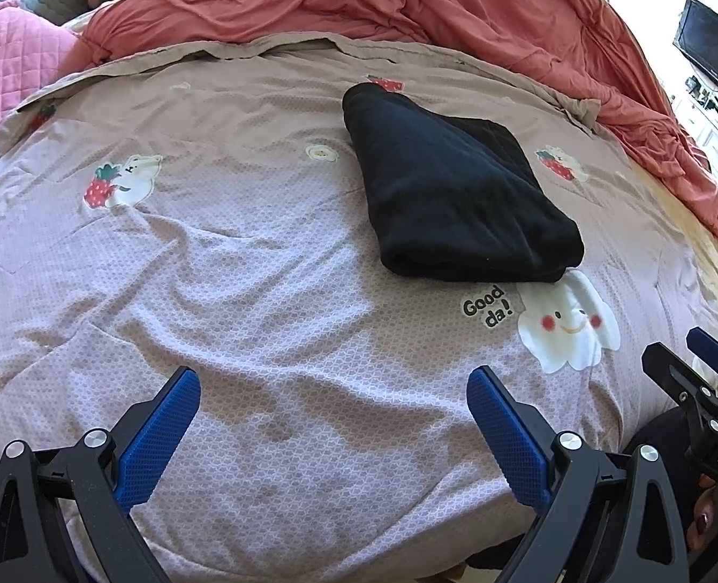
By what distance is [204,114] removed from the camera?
333mm

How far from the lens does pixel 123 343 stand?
0.176m

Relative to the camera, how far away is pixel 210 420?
0.165 m

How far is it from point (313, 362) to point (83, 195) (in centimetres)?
29.1

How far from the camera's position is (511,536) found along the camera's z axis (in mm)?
156

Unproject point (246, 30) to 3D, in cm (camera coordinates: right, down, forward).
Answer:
(-19.0, -46.8, 42.7)

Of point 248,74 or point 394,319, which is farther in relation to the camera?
point 248,74

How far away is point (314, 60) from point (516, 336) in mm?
519

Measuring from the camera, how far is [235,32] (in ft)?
1.382

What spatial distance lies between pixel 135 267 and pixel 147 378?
94 millimetres

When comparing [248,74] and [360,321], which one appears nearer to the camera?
[360,321]

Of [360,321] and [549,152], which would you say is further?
[549,152]

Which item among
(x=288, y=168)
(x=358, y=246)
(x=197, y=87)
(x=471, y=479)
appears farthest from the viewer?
(x=197, y=87)

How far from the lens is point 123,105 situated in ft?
1.084

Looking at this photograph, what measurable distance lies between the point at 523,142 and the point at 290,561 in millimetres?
555

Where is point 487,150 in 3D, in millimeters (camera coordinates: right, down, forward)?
(133, -141, 296)

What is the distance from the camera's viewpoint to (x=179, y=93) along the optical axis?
0.352m

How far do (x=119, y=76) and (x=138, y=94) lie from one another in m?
0.078

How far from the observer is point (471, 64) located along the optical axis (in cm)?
51.6

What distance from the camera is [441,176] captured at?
235 millimetres

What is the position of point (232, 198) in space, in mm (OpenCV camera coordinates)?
(-110, -82, 268)

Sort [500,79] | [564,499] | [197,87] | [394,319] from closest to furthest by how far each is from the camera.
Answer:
1. [564,499]
2. [394,319]
3. [197,87]
4. [500,79]

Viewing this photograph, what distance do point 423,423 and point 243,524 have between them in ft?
0.394
